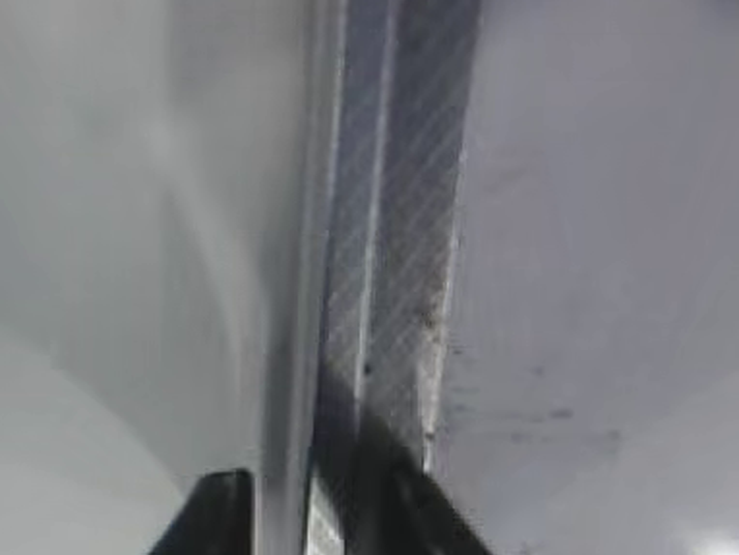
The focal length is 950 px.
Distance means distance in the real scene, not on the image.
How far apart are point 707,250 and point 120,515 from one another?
0.083 meters

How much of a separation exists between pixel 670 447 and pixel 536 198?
4.3 cm

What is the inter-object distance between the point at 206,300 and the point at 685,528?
2.99 inches

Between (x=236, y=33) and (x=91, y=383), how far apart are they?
4.7 cm

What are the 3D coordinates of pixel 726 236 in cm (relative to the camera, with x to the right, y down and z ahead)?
(4.4, -0.5, 12.3)

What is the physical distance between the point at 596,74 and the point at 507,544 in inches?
2.50

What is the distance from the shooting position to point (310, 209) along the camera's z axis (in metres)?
0.108

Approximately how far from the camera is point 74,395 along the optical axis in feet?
0.385

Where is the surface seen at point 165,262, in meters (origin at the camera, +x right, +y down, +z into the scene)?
(-0.025, -0.002, 0.114)

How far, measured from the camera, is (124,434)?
0.121 m

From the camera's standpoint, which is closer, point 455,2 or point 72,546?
point 455,2

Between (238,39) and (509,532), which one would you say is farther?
(509,532)

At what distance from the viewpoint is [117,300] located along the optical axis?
0.375 ft

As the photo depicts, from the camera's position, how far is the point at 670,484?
0.135 m

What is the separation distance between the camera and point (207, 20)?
0.345ft

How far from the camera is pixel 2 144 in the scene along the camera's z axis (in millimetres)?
105

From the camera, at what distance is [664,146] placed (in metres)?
0.116

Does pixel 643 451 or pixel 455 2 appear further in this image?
pixel 643 451

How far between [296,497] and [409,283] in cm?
3.0

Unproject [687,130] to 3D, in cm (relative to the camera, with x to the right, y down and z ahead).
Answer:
(3.7, -1.7, 11.6)

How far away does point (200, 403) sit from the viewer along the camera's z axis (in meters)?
0.122
